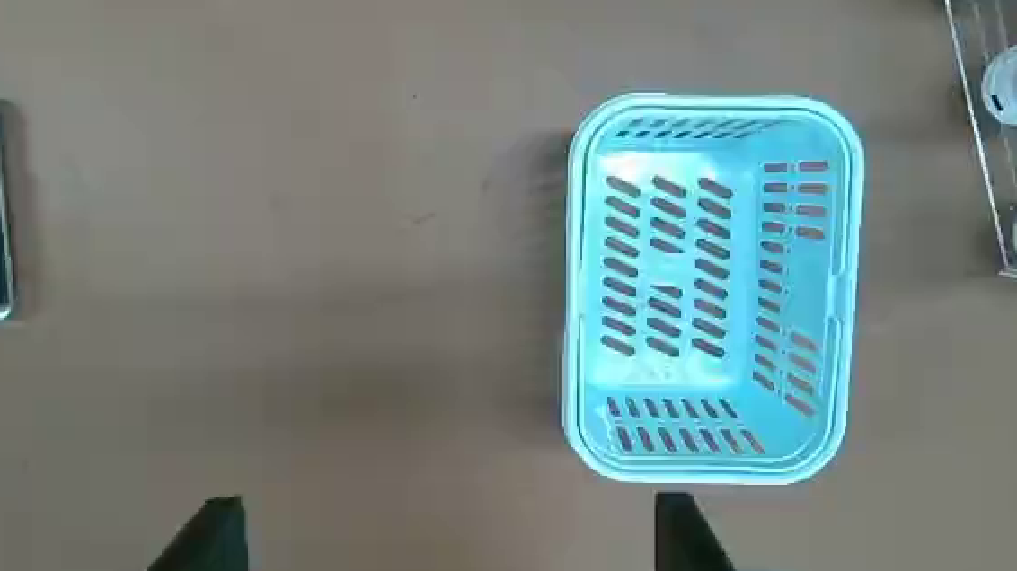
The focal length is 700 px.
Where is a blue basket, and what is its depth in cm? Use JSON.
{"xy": [714, 207], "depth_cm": 62.6}
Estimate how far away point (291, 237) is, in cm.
64.0
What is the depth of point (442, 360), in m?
0.650
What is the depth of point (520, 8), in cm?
61.2
